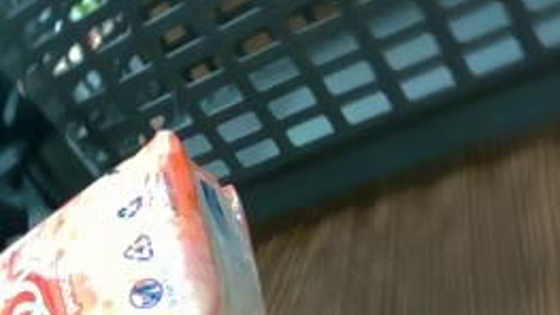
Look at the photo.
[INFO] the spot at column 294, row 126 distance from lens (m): 0.425
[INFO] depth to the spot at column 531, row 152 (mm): 396
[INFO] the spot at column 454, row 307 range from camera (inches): 12.8
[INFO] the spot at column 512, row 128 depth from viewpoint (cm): 42.3
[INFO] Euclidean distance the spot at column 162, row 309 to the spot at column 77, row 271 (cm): 1.7
